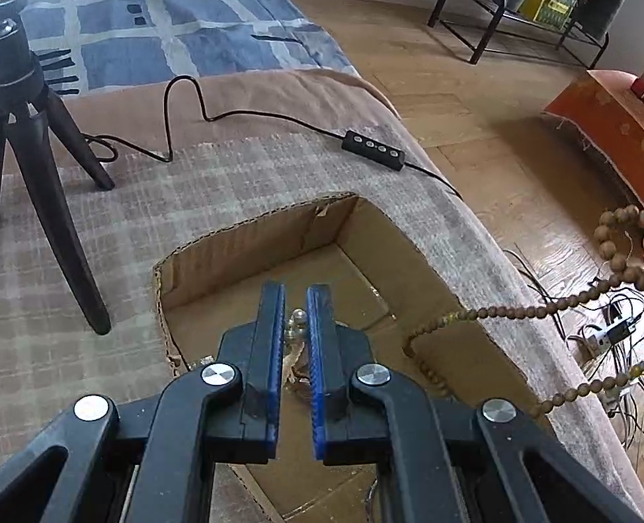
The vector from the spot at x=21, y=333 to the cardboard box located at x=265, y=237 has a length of 18.8cm.
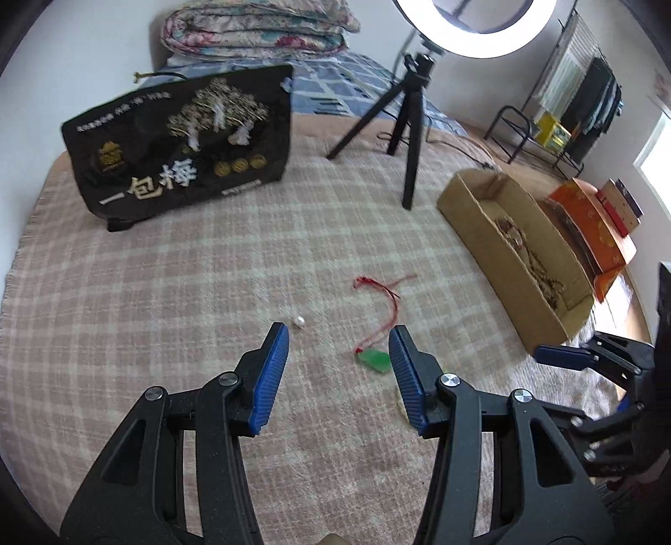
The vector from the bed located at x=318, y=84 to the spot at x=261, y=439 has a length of 78.2cm.
